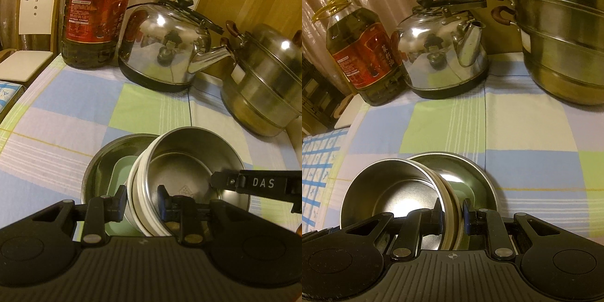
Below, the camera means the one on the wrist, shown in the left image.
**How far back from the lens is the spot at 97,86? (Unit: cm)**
Roughly 37.2cm.

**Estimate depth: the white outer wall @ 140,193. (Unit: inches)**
That's 4.9in.

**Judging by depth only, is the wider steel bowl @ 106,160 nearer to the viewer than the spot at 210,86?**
yep

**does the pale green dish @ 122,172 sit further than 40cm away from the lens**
nope

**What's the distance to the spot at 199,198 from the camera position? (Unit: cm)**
The camera is 18.7cm from the spot at 199,198.

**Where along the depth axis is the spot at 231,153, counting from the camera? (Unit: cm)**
Roughly 17.2cm.

